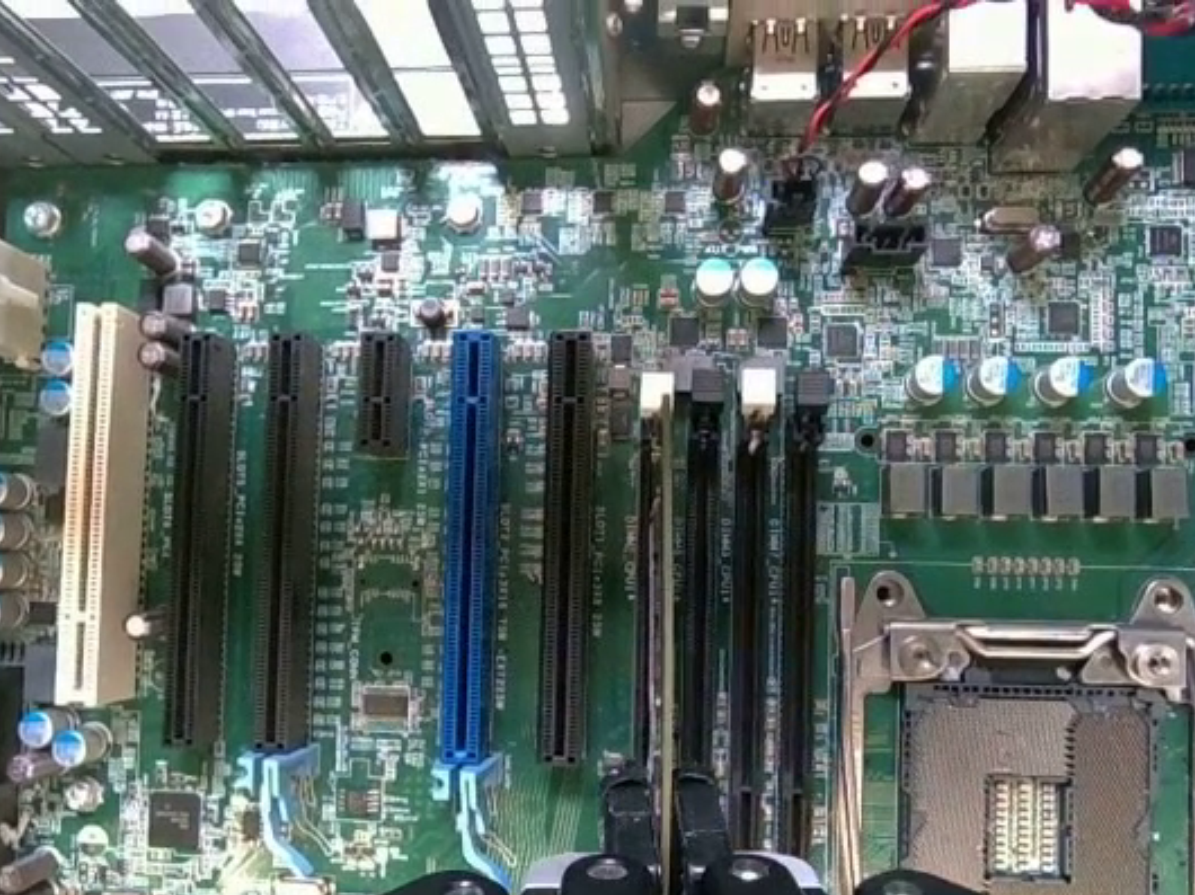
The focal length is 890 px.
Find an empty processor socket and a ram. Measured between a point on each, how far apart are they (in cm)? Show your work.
Empty processor socket: pixel (1027, 823), depth ~ 18.0 cm
Ram: pixel (652, 634), depth ~ 18.9 cm
Gap across the image ~ 8.5 cm
Depth gap = 18.9 - 18.0 = 0.9 cm
Straight-line distance = sqrt(gap across the image**2 + depth gap**2) = sqrt(8.5**2 + 0.9**2) = 8.5 cm
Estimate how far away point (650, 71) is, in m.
0.19
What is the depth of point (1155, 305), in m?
0.18
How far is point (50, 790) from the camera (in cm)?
20.0
